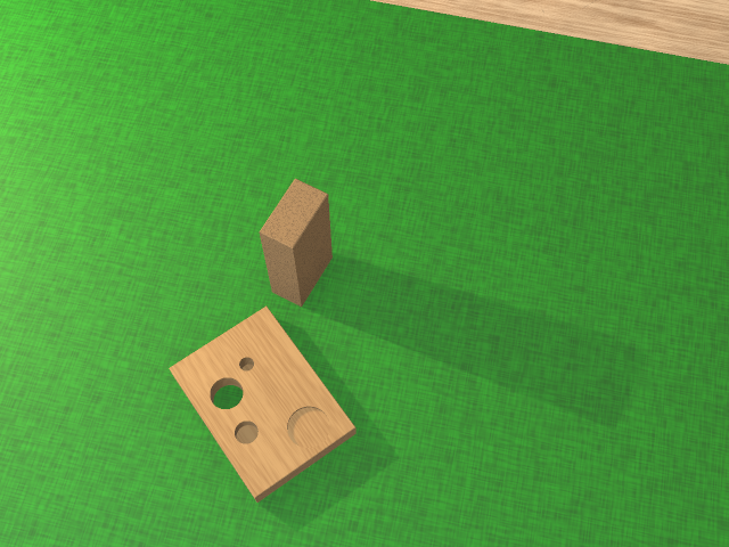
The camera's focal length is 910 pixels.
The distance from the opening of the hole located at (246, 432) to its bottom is 0.5 in.
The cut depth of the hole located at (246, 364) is 0.7 in.
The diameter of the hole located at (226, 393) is 1.1 in.
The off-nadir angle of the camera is 26 deg.
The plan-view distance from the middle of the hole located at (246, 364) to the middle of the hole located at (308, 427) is 3.0 in.
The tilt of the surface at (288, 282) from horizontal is 90 deg.
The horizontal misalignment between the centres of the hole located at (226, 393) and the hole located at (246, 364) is 1.2 in.
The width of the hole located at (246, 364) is 0.5 in.
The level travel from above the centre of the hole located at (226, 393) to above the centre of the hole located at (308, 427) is 2.9 in.
